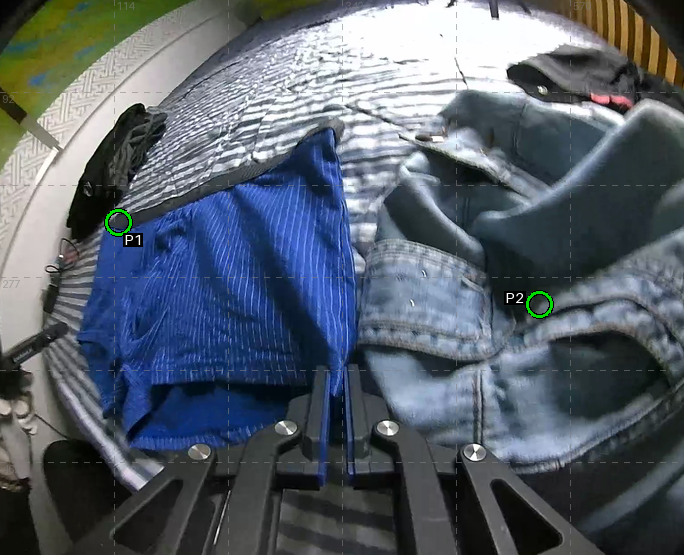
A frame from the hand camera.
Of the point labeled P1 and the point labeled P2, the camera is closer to the point labeled P2.
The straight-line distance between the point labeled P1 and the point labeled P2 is 50 cm.
